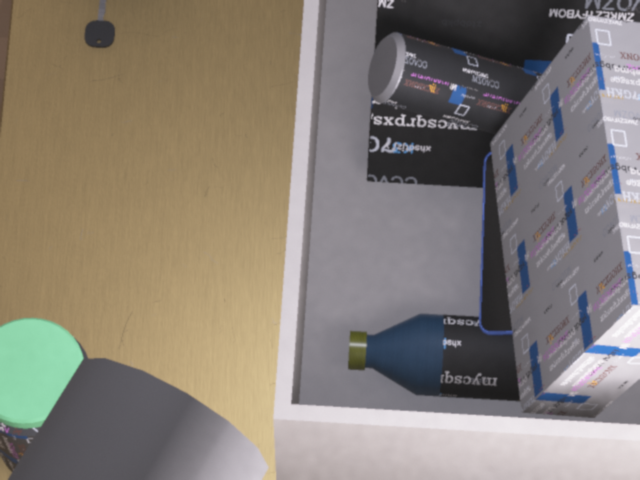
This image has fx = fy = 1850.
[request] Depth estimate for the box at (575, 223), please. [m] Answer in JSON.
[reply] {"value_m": 1.22}
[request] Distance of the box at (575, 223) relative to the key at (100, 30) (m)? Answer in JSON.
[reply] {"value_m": 0.53}
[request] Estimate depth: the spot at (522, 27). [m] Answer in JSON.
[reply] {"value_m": 1.39}
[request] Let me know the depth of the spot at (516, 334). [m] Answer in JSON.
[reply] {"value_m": 1.29}
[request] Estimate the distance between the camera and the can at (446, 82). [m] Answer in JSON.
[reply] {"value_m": 1.34}
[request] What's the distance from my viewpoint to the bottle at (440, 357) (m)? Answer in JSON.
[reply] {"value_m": 1.39}
